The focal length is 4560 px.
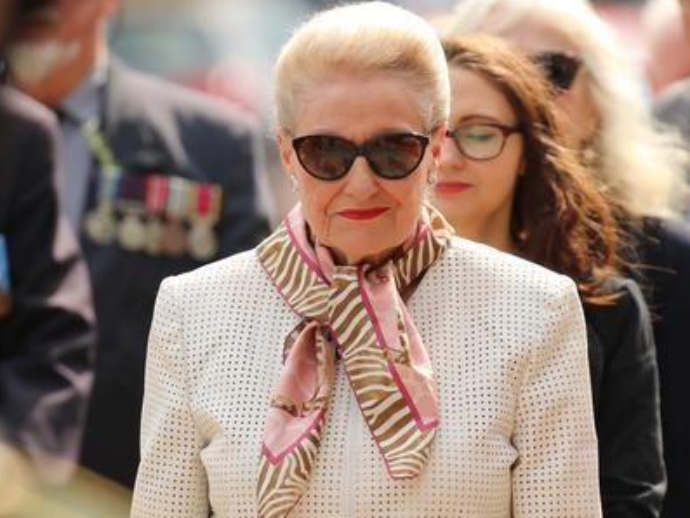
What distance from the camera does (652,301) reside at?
9.27 m

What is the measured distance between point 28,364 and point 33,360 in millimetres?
21

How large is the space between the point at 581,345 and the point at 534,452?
0.96ft

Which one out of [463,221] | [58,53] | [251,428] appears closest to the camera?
[251,428]

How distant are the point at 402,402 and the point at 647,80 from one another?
8.62 metres

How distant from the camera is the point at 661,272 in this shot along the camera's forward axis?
30.5 ft

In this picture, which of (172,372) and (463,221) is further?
(463,221)

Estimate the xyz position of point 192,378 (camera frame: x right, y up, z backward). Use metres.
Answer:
(-0.25, -0.20, -7.51)

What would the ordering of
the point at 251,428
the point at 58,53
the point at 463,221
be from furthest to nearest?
the point at 58,53, the point at 463,221, the point at 251,428

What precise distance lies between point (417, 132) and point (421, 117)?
0.10ft

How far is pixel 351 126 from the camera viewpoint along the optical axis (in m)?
7.69

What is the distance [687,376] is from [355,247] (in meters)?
1.75

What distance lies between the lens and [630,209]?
9499mm

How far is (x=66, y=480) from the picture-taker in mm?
3384

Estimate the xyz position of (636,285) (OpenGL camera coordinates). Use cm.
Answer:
(57, -5, -883)

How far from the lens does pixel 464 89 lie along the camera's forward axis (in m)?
9.00

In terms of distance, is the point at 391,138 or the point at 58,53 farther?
the point at 58,53

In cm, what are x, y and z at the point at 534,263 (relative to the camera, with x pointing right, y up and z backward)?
(35, -1, -854)

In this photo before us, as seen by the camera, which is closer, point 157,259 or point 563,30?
point 563,30

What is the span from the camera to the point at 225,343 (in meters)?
7.54

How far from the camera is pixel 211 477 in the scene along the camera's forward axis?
741 cm

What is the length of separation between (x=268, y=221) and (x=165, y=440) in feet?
15.7

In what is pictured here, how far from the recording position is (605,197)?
30.8 ft
